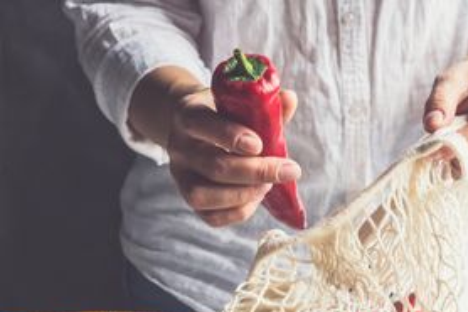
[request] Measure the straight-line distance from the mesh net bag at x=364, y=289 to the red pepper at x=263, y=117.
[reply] 22 centimetres
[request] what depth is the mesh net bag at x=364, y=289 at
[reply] 136 centimetres
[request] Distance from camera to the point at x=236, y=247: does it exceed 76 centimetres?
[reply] yes
